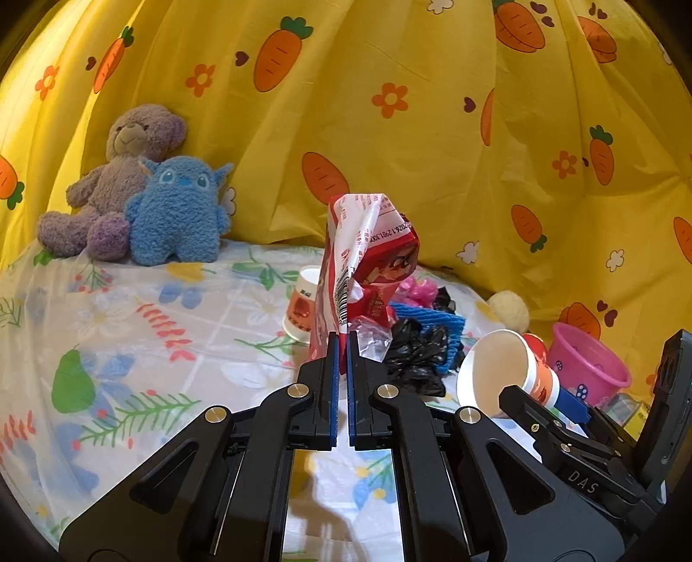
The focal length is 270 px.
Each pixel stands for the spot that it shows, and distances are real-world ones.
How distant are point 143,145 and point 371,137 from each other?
0.480 meters

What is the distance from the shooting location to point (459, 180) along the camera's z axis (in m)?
0.460

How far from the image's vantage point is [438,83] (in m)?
0.383

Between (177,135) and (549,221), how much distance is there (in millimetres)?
987

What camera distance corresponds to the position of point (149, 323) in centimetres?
25.3

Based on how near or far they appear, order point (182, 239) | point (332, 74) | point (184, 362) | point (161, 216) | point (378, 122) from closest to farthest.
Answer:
point (184, 362) < point (161, 216) < point (182, 239) < point (332, 74) < point (378, 122)

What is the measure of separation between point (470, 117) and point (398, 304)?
38.2cm

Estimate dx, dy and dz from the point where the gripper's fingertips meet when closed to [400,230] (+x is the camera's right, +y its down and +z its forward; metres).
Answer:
(0.036, -0.063, 0.031)

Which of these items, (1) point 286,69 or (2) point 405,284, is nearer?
(2) point 405,284

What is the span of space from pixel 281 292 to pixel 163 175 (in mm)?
298

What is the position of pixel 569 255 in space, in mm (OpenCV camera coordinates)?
(684, -60, 574)

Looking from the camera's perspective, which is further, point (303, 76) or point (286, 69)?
point (286, 69)

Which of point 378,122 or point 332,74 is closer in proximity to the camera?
point 332,74

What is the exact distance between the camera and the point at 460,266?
1.927ft

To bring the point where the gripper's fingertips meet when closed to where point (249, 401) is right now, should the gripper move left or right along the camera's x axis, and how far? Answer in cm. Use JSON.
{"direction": "left", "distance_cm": 8.7}

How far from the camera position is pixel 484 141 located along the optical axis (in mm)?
410

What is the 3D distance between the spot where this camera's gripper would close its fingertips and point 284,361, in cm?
17.4

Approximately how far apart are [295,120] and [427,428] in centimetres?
45.1

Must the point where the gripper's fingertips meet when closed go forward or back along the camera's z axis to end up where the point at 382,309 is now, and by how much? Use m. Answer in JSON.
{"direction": "forward", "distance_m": 0.047}

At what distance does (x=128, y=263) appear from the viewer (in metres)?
0.329

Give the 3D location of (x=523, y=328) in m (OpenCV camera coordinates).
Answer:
(0.455, 0.134, 0.542)

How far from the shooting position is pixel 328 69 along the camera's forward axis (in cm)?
40.1

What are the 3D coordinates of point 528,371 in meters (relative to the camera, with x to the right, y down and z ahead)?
(0.122, 0.062, 0.132)

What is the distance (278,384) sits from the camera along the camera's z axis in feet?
0.811

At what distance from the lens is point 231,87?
1.209 ft

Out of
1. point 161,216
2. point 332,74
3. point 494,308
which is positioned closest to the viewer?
point 161,216

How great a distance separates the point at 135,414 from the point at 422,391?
288 mm
